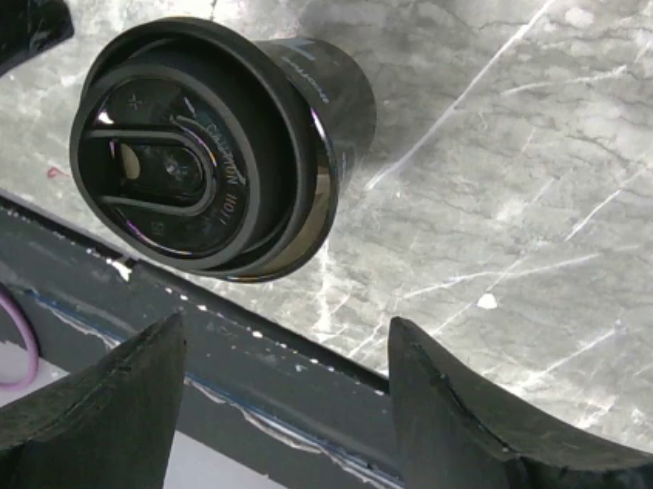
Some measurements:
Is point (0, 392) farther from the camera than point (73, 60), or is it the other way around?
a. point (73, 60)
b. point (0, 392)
b. point (0, 392)
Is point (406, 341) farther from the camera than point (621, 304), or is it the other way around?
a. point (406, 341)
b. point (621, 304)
b. point (621, 304)
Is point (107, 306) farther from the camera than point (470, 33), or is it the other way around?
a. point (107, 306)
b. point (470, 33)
a. point (107, 306)
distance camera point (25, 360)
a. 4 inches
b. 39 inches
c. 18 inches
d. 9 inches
c. 18 inches
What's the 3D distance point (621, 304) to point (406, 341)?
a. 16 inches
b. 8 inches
b. 8 inches
